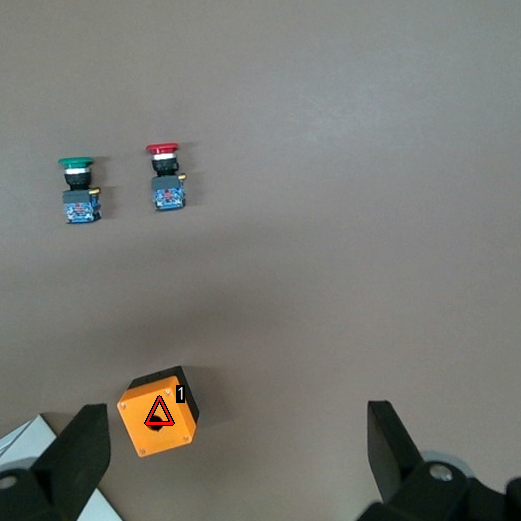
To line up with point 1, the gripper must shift left.
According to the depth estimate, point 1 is 0.535 meters from the camera.
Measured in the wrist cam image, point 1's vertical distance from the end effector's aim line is 0.178 meters down.
